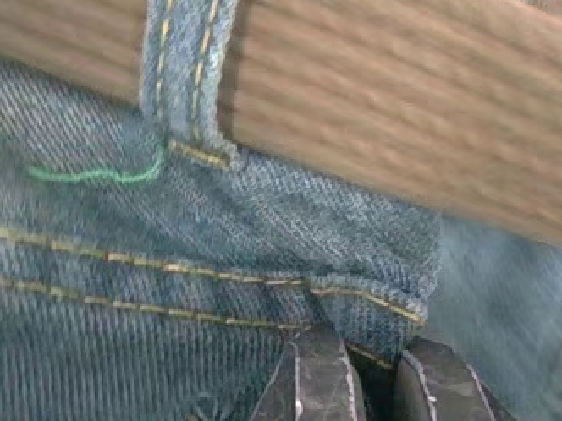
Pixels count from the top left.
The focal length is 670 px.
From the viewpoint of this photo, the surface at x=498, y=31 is 84 mm away.
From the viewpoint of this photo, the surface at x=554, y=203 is 91 mm away.
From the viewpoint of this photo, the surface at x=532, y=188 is 90 mm away.
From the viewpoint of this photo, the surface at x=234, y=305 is 96 mm away.
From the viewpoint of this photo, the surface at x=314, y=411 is 68 mm away.
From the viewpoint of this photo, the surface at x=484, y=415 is 69 mm away.
